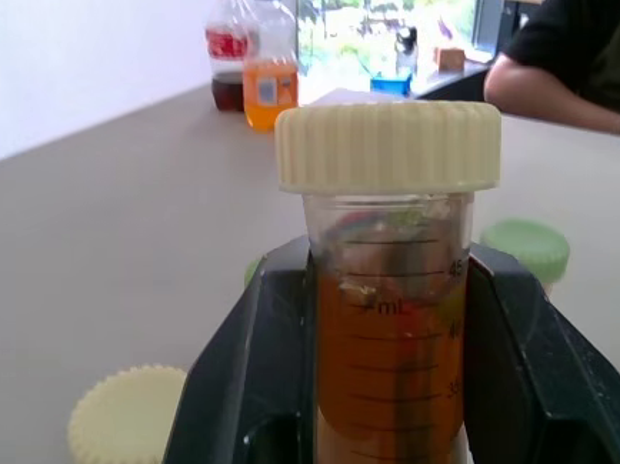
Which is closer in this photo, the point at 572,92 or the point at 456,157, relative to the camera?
the point at 456,157

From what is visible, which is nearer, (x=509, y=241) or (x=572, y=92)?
(x=509, y=241)

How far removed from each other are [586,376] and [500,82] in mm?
963

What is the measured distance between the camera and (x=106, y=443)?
0.139m

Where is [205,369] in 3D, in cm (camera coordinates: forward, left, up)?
(7.0, 1.3, -1.7)

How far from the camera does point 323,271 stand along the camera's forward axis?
85mm

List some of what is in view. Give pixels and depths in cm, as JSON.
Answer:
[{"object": "amber tube", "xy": [387, 381], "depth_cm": 8.3}]

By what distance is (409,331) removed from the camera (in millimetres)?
81

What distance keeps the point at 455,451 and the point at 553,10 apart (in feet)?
3.296

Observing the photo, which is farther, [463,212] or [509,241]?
[509,241]

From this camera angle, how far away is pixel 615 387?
0.212 ft

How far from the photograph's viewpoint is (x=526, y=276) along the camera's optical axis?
81 millimetres

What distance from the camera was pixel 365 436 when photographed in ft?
0.282

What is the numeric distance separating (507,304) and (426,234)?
0.014 m

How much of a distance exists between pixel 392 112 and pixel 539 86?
936 mm

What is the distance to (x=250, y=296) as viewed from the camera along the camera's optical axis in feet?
0.261

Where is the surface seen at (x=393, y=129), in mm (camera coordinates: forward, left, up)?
(73, -11, 13)

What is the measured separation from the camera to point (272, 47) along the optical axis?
2.150ft
